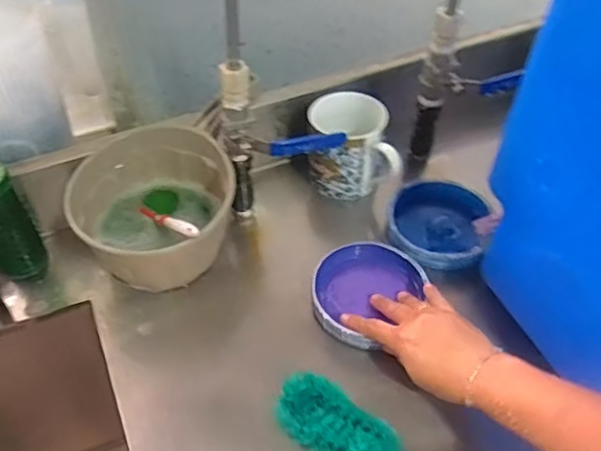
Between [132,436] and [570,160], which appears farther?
[132,436]

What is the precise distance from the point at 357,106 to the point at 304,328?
272 mm

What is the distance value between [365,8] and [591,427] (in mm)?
600

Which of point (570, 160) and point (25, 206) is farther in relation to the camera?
point (25, 206)

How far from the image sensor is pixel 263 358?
64.3cm

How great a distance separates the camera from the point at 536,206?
521mm

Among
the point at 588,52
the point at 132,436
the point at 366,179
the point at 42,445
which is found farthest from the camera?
the point at 42,445

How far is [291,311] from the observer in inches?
29.58

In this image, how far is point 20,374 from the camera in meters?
0.974

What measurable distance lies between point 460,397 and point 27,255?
0.484m

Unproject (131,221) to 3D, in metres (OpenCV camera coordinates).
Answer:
(-0.192, -0.005, 0.671)

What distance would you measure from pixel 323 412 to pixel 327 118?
0.357 meters

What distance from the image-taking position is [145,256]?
1.998ft

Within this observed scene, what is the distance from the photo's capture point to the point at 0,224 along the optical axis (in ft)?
2.016

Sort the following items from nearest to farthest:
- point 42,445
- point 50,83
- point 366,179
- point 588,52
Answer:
point 588,52
point 50,83
point 366,179
point 42,445

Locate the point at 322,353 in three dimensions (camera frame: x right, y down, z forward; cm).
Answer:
(2.3, 13.8, 64.5)

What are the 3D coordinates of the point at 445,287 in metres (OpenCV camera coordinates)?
(0.168, 0.072, 0.711)

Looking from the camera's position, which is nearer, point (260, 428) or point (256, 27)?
point (260, 428)

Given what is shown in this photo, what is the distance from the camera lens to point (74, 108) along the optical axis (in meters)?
0.782

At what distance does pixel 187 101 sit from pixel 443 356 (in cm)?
46.2

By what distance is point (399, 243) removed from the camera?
0.696 metres

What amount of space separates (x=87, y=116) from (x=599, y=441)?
27.12 inches

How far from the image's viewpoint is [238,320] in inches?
29.15
